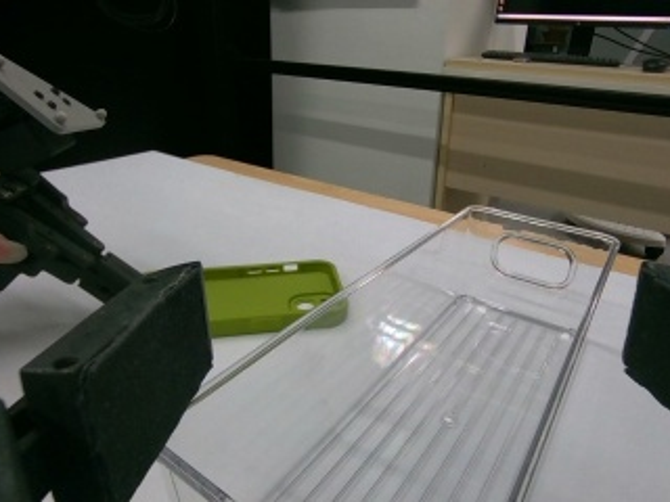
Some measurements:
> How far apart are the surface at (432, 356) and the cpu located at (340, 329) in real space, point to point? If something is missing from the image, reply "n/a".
n/a
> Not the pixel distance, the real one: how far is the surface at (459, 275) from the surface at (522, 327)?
5.8 centimeters
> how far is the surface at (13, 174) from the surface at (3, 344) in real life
10.3 centimeters
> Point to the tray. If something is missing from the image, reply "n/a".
(478, 346)
